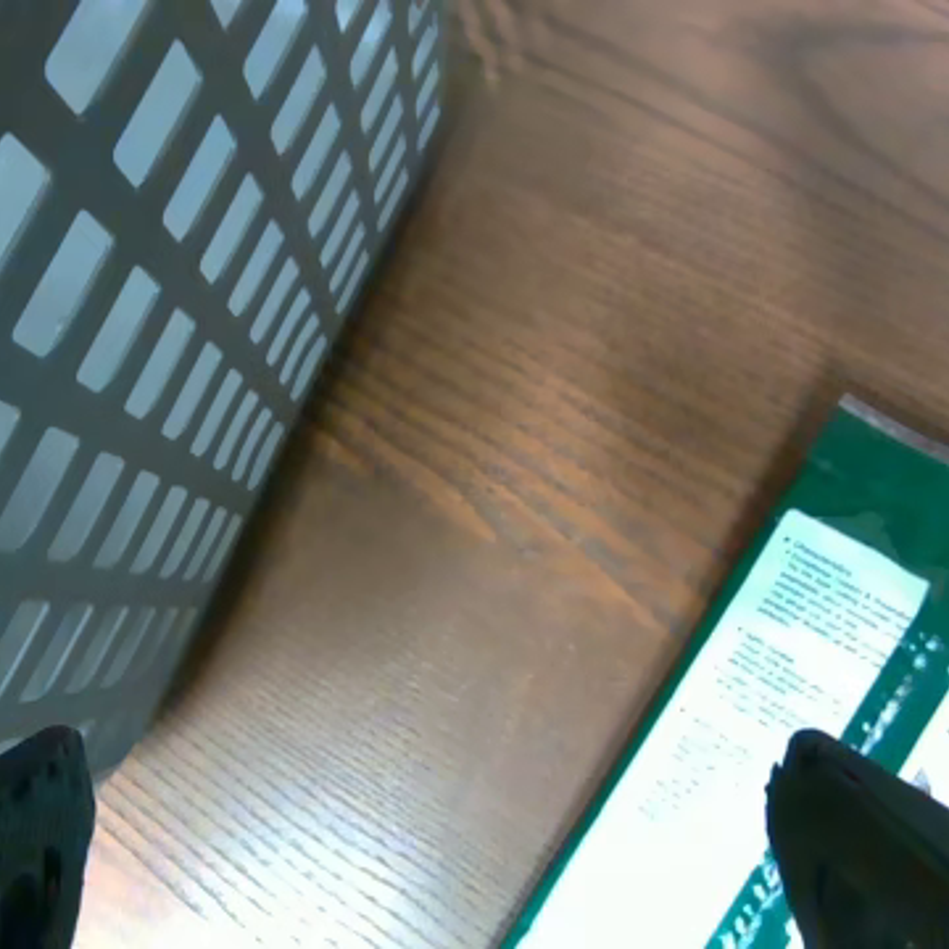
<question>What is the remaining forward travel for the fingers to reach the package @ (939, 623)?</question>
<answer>15.9 centimeters</answer>
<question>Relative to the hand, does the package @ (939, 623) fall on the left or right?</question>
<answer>right</answer>
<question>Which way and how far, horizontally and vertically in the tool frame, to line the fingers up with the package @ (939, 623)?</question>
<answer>17.0 centimeters to the right / 9.4 centimeters down</answer>
